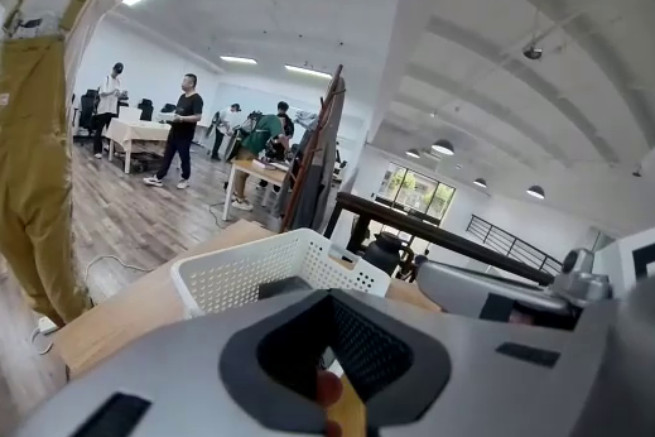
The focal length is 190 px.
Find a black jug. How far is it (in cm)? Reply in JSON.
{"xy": [383, 254], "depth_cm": 63.0}
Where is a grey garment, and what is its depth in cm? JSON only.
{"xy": [316, 192], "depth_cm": 118.5}
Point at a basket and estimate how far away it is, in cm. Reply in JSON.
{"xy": [222, 279], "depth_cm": 29.1}
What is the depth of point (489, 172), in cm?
506.8
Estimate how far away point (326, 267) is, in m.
0.464
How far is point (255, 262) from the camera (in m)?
0.353
